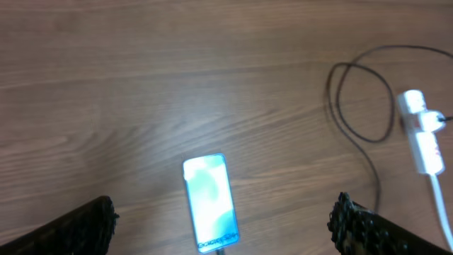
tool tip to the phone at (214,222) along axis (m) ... 0.215
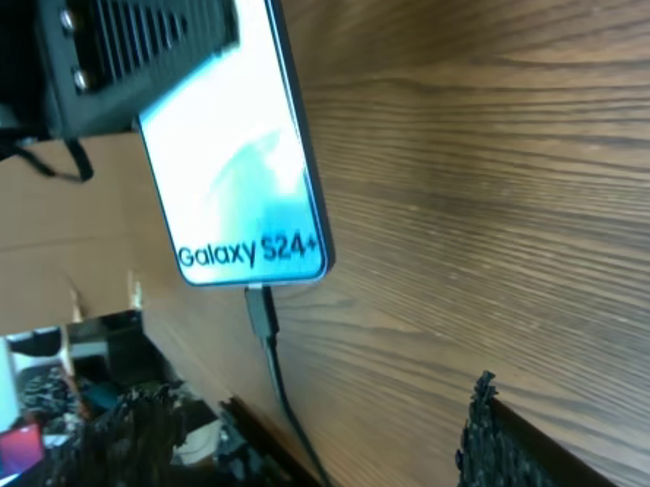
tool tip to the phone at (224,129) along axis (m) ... 0.098
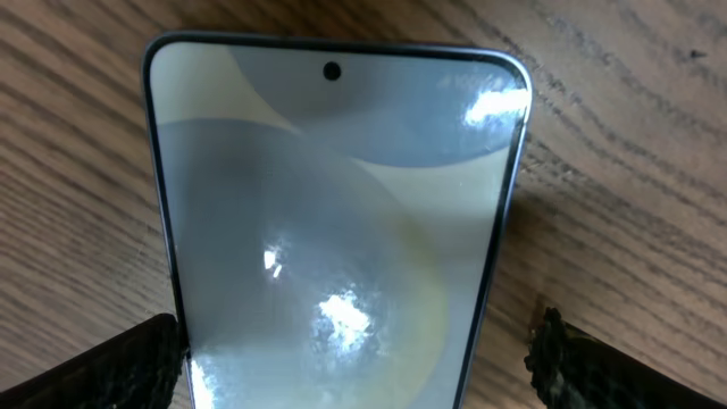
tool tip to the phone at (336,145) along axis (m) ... 0.007
